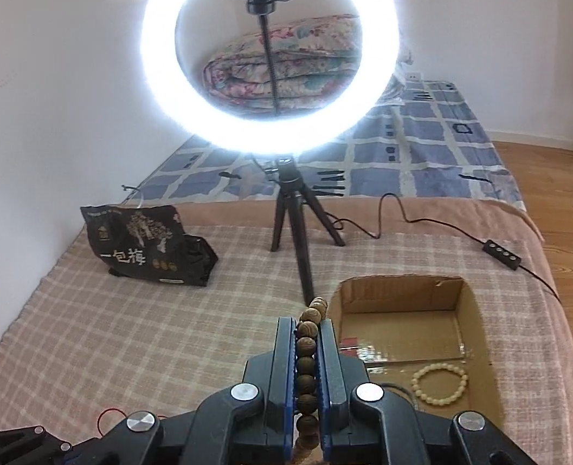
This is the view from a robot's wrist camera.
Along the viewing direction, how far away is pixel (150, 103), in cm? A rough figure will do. 94 cm.
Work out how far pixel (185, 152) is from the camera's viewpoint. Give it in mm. 1058 mm.
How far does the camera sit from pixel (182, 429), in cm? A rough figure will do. 7 cm.
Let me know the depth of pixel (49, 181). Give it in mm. 620 mm.
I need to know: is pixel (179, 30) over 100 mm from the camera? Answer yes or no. Yes.
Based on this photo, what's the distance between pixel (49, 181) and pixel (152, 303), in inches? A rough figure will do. 16 in.
